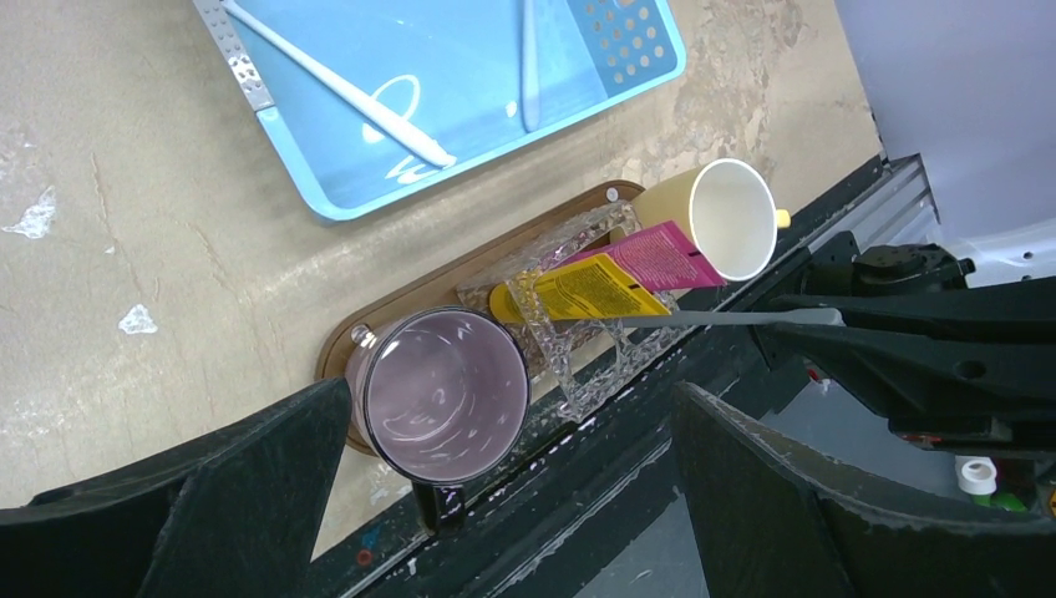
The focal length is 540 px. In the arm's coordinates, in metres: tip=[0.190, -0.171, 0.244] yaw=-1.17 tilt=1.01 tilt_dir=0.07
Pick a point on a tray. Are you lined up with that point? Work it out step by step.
Tray: pixel (427, 293)
Spot straight below the gripper: (356, 365)
Error right in the image ≈ 0.041 m
Error up in the image ≈ 0.048 m
Image right, in the arm's axes = (cos(yaw), sin(yaw)) = (cos(-1.17), sin(-1.17)) = (0.390, -0.921)
Image up, in the arm's axes = (-sin(yaw), cos(yaw)) = (0.921, 0.390)
Move = error right × image right + error up × image up = 0.041 × (0.390, -0.921) + 0.048 × (0.921, 0.390) = (0.060, -0.019) m
Target = tip + move = (0.190, -0.171) + (0.060, -0.019) = (0.250, -0.190) m
Distance to move = √(0.060² + (-0.019)²) = 0.063 m
Lined up (within 0.02 m)? 0.063 ≥ 0.02, so no
